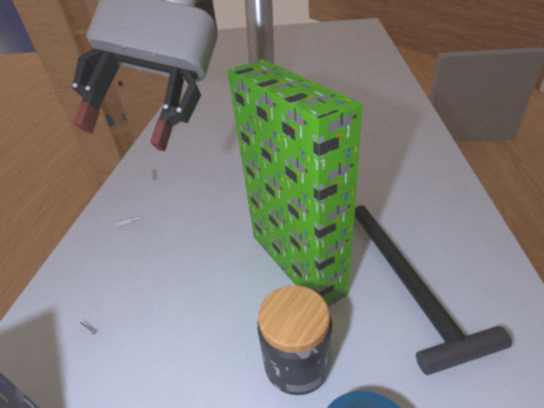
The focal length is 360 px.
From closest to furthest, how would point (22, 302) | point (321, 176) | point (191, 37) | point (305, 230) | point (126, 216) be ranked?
point (321, 176) < point (191, 37) < point (305, 230) < point (22, 302) < point (126, 216)

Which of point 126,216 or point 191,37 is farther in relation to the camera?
point 126,216

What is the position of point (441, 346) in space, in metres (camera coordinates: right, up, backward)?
(0.200, -0.168, -0.430)

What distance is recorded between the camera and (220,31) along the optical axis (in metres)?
1.83

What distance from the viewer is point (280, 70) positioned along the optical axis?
0.43 metres

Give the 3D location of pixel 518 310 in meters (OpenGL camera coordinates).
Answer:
(0.329, -0.142, -0.486)

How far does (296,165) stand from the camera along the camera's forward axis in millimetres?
397

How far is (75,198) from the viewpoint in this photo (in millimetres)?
2138

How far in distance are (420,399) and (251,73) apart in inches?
16.63

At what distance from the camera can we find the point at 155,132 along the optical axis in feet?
1.27

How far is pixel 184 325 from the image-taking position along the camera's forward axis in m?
0.51

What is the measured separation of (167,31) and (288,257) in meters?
0.33

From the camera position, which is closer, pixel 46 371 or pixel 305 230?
pixel 305 230

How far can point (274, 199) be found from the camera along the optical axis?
0.49 meters

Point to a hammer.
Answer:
[434,312]

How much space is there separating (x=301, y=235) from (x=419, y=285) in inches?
7.28

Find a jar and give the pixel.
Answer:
(295, 339)

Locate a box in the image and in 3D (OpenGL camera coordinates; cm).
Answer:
(299, 172), at (3.0, 3.5, -39.6)

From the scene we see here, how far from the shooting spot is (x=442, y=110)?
2.16 meters

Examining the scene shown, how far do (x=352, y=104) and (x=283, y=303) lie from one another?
0.720ft
